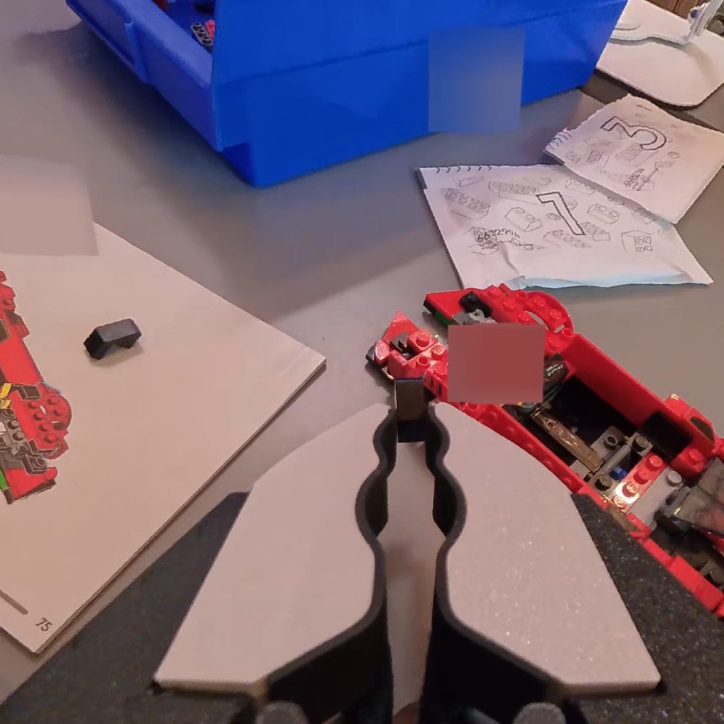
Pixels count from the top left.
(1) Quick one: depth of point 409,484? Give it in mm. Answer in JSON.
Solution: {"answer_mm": 171}
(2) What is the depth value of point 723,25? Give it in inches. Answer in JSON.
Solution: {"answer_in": 98.8}
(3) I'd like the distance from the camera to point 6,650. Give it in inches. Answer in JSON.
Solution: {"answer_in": 5.3}
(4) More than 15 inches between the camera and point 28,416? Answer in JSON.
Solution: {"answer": false}
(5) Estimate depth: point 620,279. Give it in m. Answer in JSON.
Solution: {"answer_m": 0.241}
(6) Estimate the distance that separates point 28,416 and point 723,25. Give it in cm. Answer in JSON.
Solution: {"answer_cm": 336.5}
